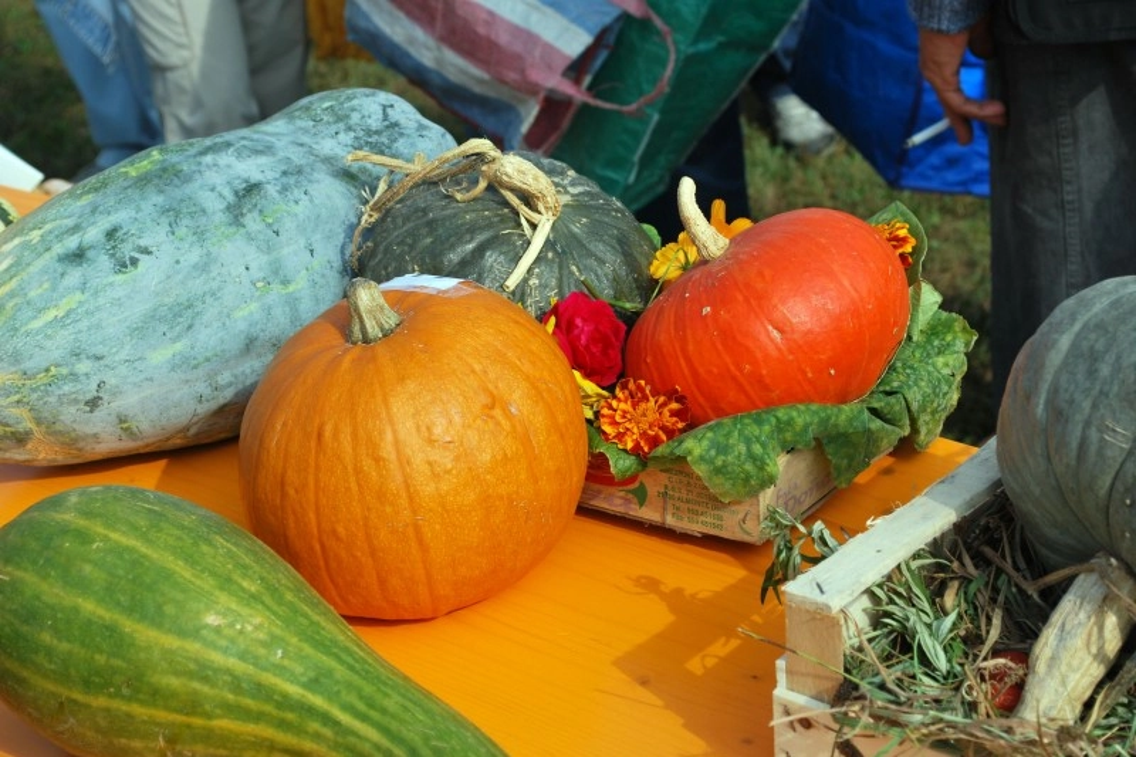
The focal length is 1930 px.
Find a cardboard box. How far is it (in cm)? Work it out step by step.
Pixel: (705, 507)
Endpoints: (580, 502), (832, 487)
Size in the image = √((832 - 580)² + (502 - 487)²) = 252 px
Physical size ≈ 20.2 cm
Distance = focal length · physical size / size in the image = 1930 · 20.2 / 252 = 154.7 cm
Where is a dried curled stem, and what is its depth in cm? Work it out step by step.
Pixel: (489, 173)
Endpoints: (347, 159), (560, 205)
Size in the image = √((560 - 347)² + (205 - 159)²) = 218 px
Physical size ≈ 18.6 cm
Distance = focal length · physical size / size in the image = 1930 · 18.6 / 218 = 164.7 cm
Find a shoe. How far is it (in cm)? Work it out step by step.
Pixel: (798, 122)
Endpoints: (770, 94), (825, 149)
Size in the image = √((825 - 770)² + (149 - 94)²) = 78 px
Physical size ≈ 16.0 cm
Distance = focal length · physical size / size in the image = 1930 · 16.0 / 78 = 395.9 cm
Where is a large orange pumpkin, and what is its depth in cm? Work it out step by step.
Pixel: (413, 448)
Endpoints: (277, 550), (555, 342)
Size in the image = √((555 - 277)² + (550 - 342)²) = 347 px
Physical size ≈ 25.9 cm
Distance = focal length · physical size / size in the image = 1930 · 25.9 / 347 = 144.1 cm
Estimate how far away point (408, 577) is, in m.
1.433
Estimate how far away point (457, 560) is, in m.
1.437
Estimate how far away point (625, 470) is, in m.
1.524
